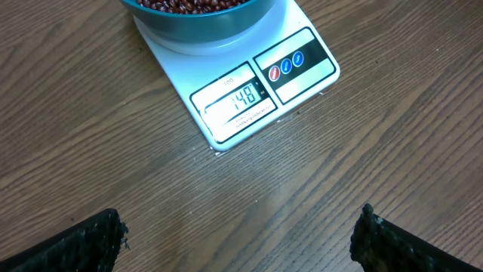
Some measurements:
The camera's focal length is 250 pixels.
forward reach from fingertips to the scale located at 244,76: 169 millimetres
